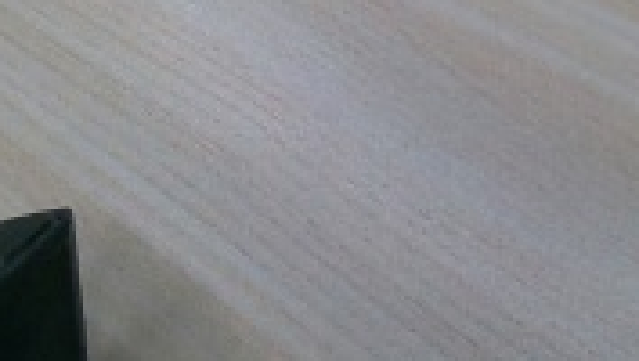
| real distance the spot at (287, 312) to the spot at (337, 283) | 0.8 cm. |
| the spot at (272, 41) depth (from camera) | 12.2 cm. |
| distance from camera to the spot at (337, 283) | 10.3 cm. |
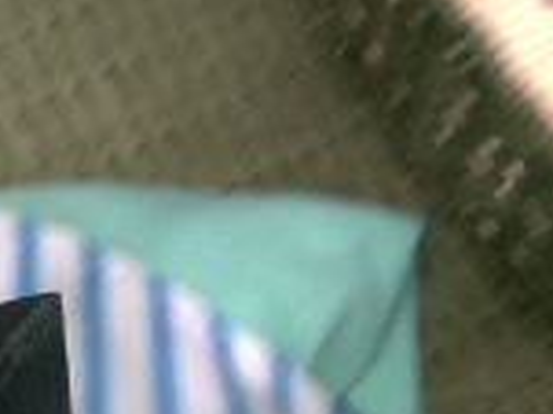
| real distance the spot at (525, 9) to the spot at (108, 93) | 13.9 cm. |
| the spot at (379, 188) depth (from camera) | 23.8 cm. |
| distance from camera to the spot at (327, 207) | 22.6 cm. |
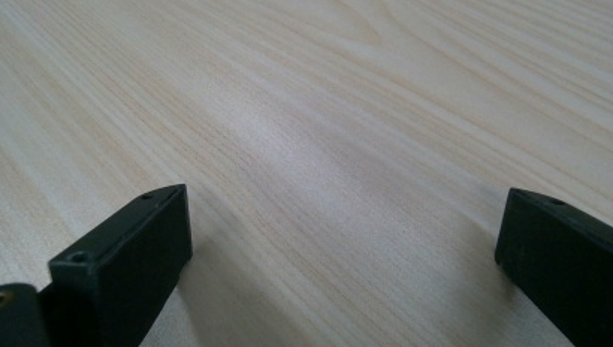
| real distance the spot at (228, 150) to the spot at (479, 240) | 8.7 cm. |
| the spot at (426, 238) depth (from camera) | 9.9 cm. |
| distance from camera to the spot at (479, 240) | 9.9 cm. |
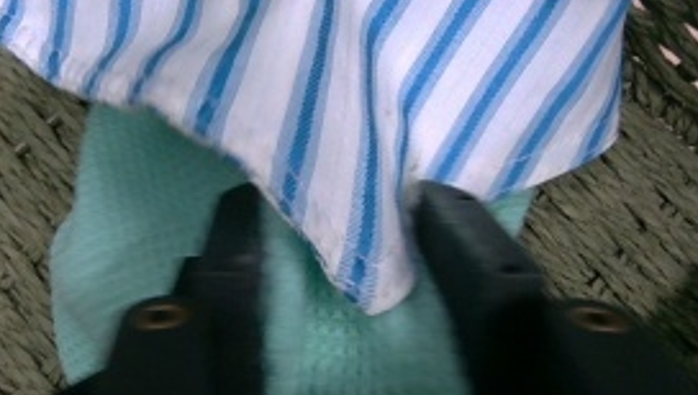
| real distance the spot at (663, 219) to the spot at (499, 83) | 7.8 cm. |
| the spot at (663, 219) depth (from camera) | 15.1 cm. |
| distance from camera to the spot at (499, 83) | 10.2 cm. |
